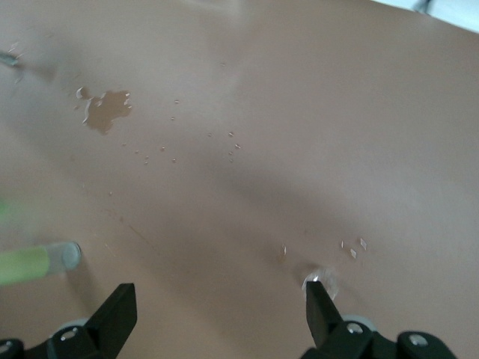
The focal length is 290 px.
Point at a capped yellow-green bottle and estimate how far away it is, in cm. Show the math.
Location: (37, 262)
Edge pixels: (36, 246), (42, 276)
Size in the image = √((42 − 36)² + (276 − 246)²) = 31 px
Physical size ≈ 6.9 cm
Depth = focal length × physical size ÷ size in the image = 290 × 6.9 ÷ 31 = 64.5 cm
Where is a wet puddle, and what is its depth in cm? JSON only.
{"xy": [105, 109], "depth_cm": 73.2}
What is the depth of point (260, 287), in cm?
54.9
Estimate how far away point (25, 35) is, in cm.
87.5
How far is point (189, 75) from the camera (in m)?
0.641
